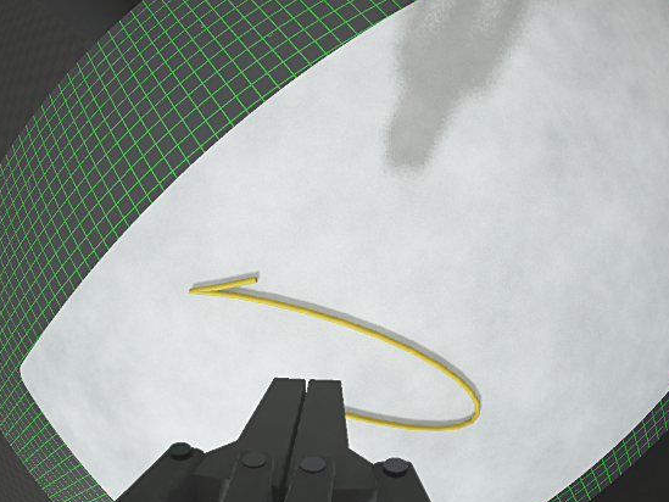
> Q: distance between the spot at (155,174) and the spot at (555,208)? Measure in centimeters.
23.2 cm
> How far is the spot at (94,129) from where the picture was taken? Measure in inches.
7.5 in
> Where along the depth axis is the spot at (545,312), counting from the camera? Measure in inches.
7.1 in
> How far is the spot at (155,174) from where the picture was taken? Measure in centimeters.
19.0 cm
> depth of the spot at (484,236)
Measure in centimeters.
18.1 cm
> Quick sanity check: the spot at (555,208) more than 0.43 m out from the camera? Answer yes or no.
no
